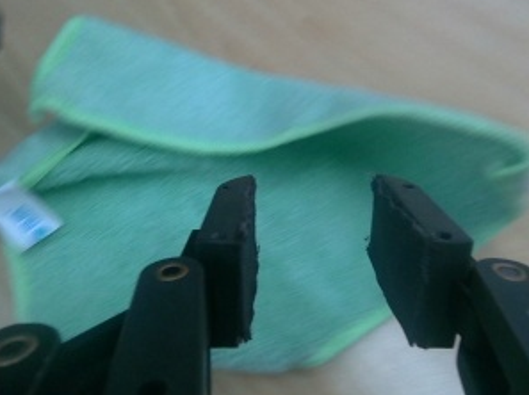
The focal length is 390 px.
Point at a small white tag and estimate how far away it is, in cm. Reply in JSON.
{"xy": [22, 219], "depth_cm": 18.5}
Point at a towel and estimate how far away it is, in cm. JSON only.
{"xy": [175, 121], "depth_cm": 19.3}
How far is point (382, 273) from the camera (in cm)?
9.2
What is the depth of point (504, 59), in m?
0.240
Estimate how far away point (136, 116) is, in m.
0.188
